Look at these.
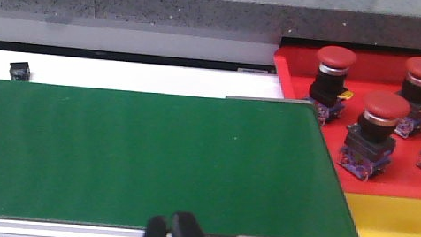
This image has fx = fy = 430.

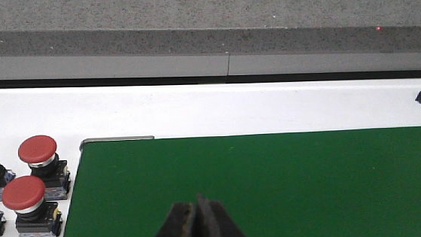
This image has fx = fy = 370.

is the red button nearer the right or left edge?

left

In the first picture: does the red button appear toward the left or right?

right

